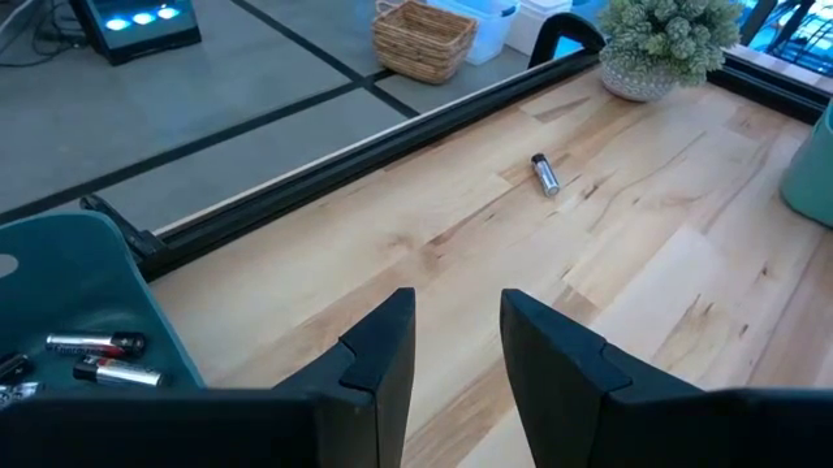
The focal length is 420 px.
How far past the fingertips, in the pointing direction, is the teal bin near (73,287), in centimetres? 12.4
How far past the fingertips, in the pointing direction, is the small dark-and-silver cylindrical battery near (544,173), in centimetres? 30.1
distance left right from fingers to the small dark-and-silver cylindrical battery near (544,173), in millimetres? 106 to the right
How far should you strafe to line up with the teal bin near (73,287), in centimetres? 21.6 to the left
